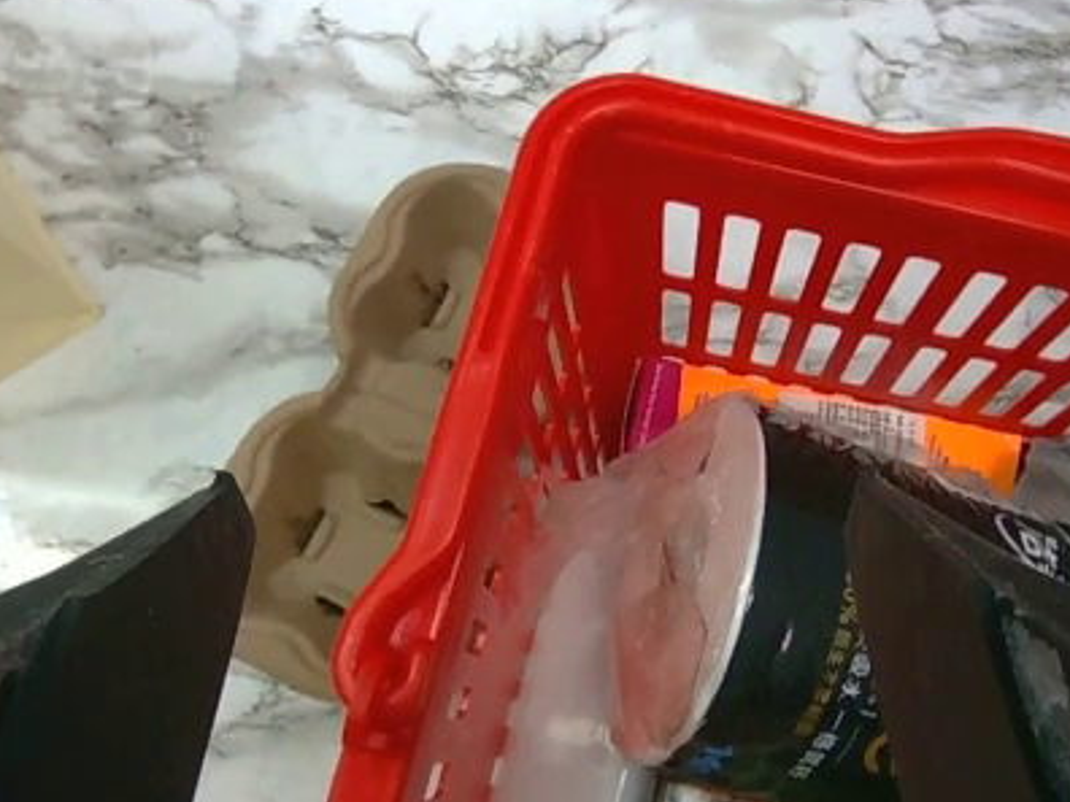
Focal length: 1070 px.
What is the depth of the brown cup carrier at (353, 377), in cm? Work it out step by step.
Physical size ≈ 20.1 cm
Endpoints: (262, 671), (417, 176)
Size in pixels = √((417 − 262)² + (671 − 176)²) = 519 px
Depth = focal length × physical size ÷ size in pixels = 1070 × 20.1 ÷ 519 = 41.4 cm
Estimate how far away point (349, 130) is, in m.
0.52
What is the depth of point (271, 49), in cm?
52.9
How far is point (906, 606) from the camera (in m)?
0.12
